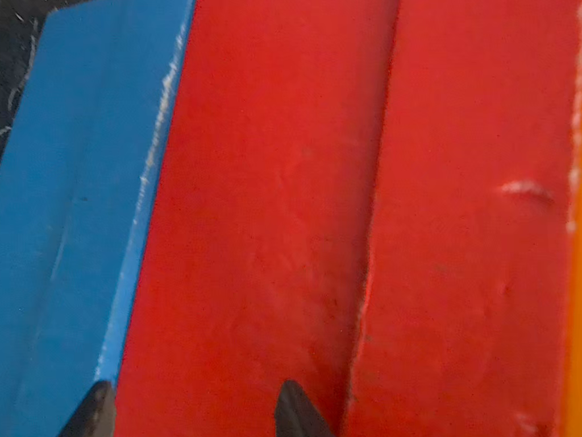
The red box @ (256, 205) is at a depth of 0.13 metres.
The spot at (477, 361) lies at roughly 0.10 metres from the camera.
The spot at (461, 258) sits 0.10 metres from the camera.
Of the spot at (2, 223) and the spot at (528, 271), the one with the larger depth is the spot at (2, 223).
